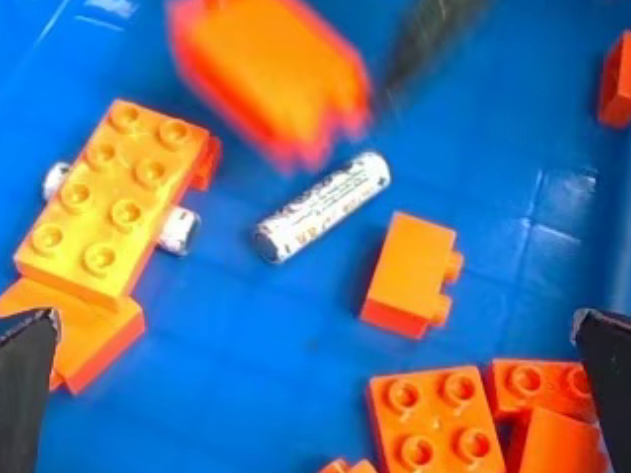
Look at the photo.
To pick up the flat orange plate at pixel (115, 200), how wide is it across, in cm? Maybe 2.8 cm.
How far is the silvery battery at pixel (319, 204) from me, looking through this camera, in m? Looks like 0.216 m.
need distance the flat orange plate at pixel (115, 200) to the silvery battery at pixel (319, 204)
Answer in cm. Roughly 5.6 cm in a straight line.
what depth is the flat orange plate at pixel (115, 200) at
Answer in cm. The camera is 20.4 cm from the flat orange plate at pixel (115, 200).
